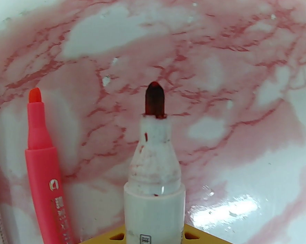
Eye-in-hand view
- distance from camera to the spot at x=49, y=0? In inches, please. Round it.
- Looks like 4 inches.
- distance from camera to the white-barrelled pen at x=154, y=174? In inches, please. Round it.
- Looks like 2 inches.
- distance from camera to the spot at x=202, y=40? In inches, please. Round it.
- Looks like 4 inches.
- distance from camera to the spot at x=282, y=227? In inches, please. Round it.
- Looks like 4 inches.
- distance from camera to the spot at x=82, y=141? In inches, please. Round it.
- Looks like 4 inches.
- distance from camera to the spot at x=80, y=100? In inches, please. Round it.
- Looks like 4 inches.
